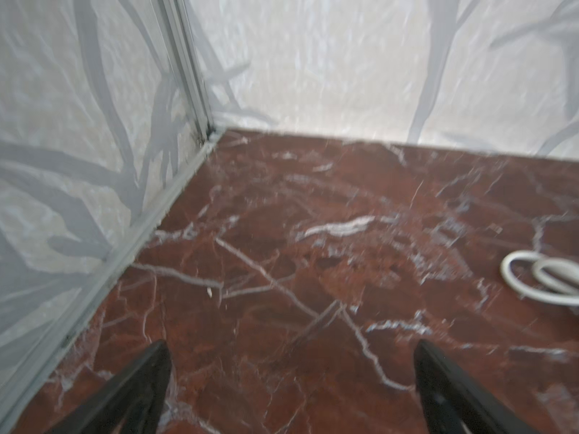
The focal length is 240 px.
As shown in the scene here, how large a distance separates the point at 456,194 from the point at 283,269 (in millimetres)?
248

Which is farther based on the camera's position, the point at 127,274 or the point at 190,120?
the point at 190,120

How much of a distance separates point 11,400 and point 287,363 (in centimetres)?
24.1

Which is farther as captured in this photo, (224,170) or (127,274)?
(224,170)

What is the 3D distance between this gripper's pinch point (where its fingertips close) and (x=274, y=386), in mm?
118

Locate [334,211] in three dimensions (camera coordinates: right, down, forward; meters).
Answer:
(0.056, -0.007, 0.306)

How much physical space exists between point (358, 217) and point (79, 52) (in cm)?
35.7

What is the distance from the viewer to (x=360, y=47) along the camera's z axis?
36.0cm

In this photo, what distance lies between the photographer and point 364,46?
1.173 feet

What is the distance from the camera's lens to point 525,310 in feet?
0.712

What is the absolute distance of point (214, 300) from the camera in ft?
0.768

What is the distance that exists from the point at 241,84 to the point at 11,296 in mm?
391

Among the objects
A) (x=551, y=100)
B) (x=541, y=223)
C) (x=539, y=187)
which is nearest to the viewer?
(x=541, y=223)

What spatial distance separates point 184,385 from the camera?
19.0cm

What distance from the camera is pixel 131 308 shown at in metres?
0.232

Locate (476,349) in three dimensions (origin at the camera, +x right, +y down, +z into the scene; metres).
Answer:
(0.154, 0.102, 0.198)

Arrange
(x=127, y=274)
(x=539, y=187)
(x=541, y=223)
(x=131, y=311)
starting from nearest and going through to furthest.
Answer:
1. (x=131, y=311)
2. (x=127, y=274)
3. (x=541, y=223)
4. (x=539, y=187)

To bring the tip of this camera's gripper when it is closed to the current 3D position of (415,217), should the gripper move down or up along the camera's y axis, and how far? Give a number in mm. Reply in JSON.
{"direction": "up", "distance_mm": 50}

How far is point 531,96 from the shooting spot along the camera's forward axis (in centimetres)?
35.3

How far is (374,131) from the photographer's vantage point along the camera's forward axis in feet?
1.426

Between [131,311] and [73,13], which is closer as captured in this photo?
[131,311]

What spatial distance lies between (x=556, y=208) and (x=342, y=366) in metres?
0.328

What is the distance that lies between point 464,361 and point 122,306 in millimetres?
302

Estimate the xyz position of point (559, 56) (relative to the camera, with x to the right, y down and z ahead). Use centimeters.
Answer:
(36.1, -20.1, 31.9)

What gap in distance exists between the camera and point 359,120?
428mm

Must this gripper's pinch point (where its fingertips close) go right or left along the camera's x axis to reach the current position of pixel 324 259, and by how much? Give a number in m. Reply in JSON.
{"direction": "right", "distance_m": 0.036}

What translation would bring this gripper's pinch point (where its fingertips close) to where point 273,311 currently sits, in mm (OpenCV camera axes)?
(-16, 31, 132)
